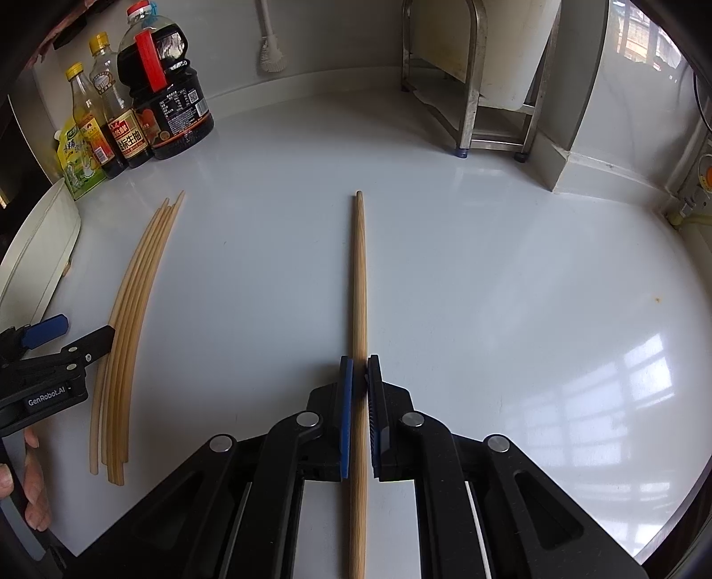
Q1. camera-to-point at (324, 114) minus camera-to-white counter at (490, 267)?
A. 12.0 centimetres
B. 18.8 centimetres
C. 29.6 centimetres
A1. A.

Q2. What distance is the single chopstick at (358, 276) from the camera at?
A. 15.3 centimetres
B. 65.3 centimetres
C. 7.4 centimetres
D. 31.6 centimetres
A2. A.

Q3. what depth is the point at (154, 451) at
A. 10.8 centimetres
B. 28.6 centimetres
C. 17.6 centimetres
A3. A.

